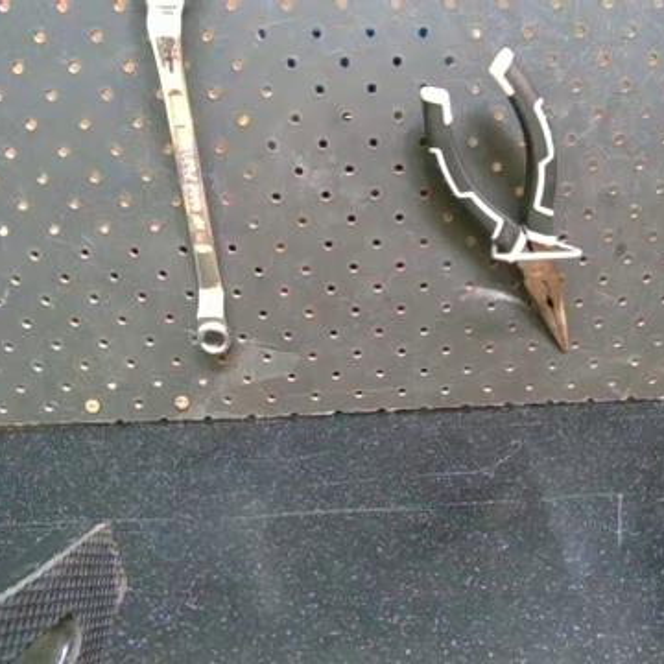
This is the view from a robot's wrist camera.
would 0.35 m of forward travel leave the gripper short of the wrench seen at x=190, y=185
No.
I need to center on the wrench seen at x=190, y=185. Shift left or right?
left
